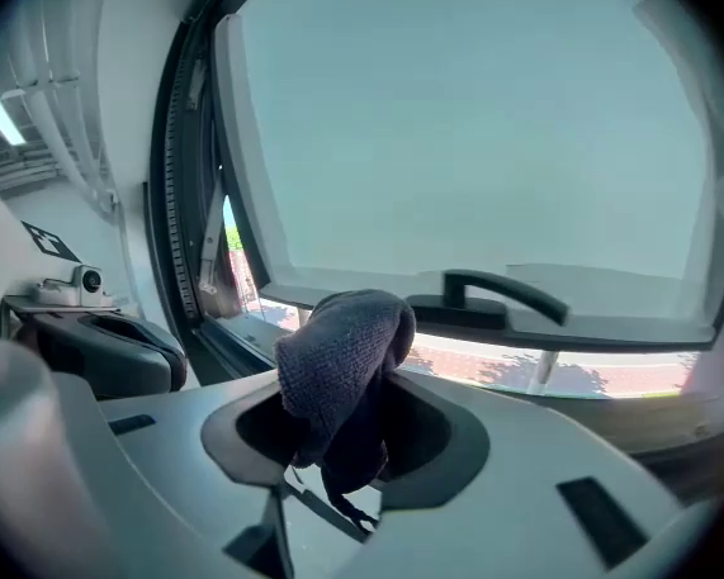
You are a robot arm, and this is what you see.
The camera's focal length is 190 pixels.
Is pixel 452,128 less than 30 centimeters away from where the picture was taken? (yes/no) yes
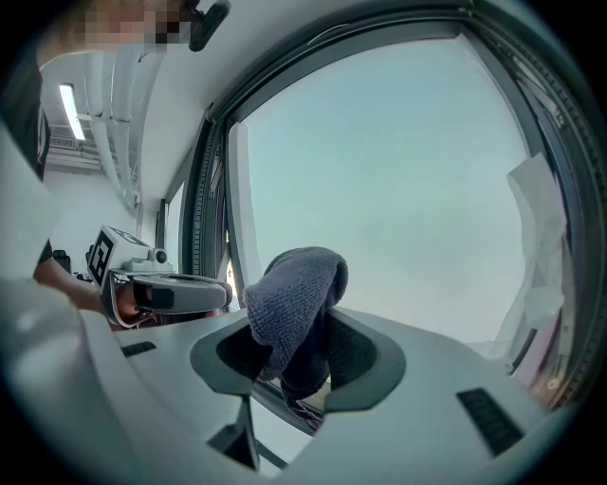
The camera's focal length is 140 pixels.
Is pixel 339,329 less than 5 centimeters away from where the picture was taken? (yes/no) no
